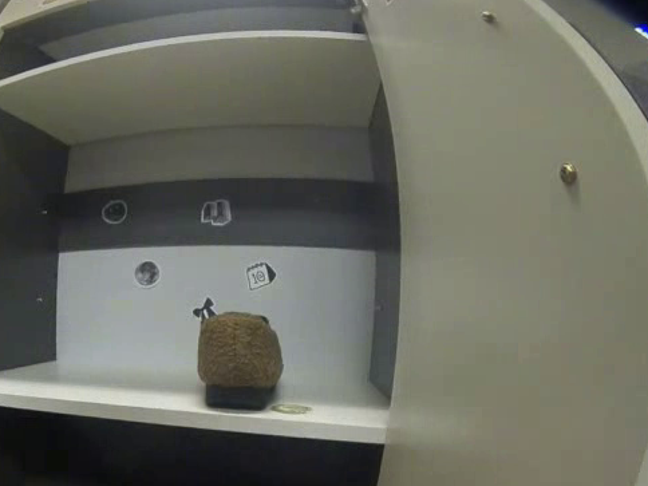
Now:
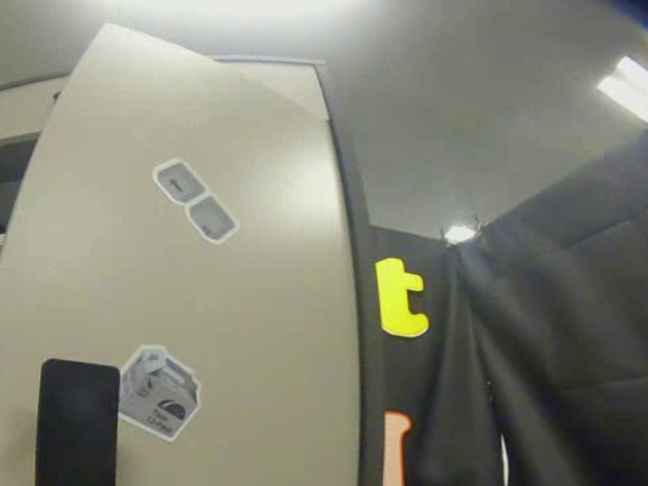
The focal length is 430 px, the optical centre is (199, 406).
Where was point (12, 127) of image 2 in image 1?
out of view
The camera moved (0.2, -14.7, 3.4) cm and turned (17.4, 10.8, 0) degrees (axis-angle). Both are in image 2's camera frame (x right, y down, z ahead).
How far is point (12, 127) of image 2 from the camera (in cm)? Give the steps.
Match in image 1: out of view, so can't triangulate
Depth ≈ 37.7 cm
